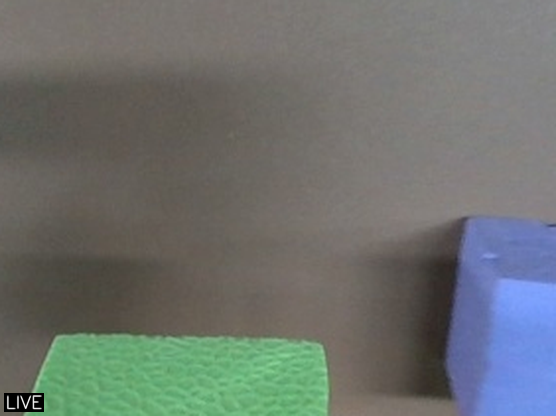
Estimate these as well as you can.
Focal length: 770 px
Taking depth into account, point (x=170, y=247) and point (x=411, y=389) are 10.6 cm apart.
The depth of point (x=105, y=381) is 14.6 cm.
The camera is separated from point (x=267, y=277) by 28.7 cm.
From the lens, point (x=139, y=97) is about 27.1 cm away.
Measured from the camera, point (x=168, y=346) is 15.9 cm away.
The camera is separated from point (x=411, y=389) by 29.6 cm.
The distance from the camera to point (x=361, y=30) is 25.9 cm.
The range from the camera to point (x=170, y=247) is 28.7 cm.
